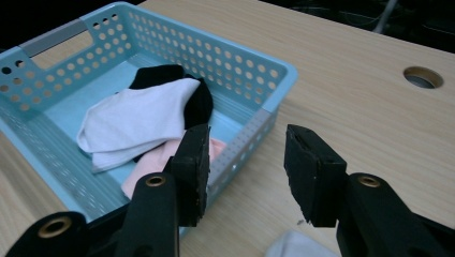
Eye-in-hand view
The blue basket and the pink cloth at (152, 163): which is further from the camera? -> the blue basket
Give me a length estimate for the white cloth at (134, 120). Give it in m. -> 0.141 meters
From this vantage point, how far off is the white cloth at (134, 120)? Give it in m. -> 0.254 meters
